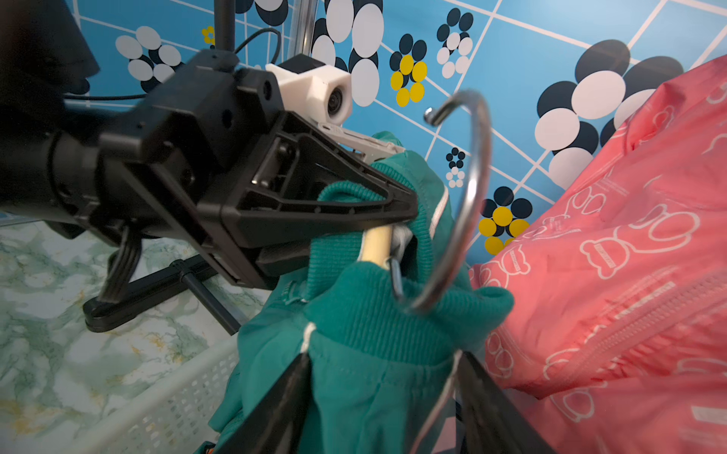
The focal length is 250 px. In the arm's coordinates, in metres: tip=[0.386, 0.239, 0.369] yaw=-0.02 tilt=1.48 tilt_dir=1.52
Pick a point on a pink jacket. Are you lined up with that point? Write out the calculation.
Pink jacket: pixel (609, 342)
Spot straight below the gripper: (379, 366)
Offset right in the picture ≈ 0.191 m
Offset up in the picture ≈ 0.065 m
Picture right, in the arm's axes = (cos(yaw), sin(yaw)) = (cos(-0.02), sin(-0.02)) = (1.000, -0.020)
Picture up, in the arm's axes = (-sin(yaw), cos(yaw)) = (0.020, 1.000)
Move = offset right × picture right + offset up × picture up = 0.191 × (1.000, -0.020) + 0.065 × (0.020, 1.000) = (0.192, 0.061) m
Target = tip + move = (0.386, 0.239) + (0.192, 0.061) = (0.578, 0.300) m
Length of the move = √(0.192² + 0.061²) = 0.201 m
Lined up (within 0.02 m)? 0.201 ≥ 0.02, so no
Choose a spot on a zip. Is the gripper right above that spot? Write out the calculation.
Zip: pixel (657, 316)
Spot straight below the gripper: (379, 366)
Offset right in the picture ≈ 0.188 m
Offset up in the picture ≈ 0.060 m
Picture right, in the arm's axes = (cos(yaw), sin(yaw)) = (cos(-0.02), sin(-0.02)) = (1.000, -0.020)
Picture up, in the arm's axes = (-sin(yaw), cos(yaw)) = (0.020, 1.000)
Move = offset right × picture right + offset up × picture up = 0.188 × (1.000, -0.020) + 0.060 × (0.020, 1.000) = (0.189, 0.056) m
Target = tip + move = (0.386, 0.239) + (0.189, 0.056) = (0.575, 0.295) m
Length of the move = √(0.189² + 0.056²) = 0.197 m
Lined up (within 0.02 m)? 0.197 ≥ 0.02, so no
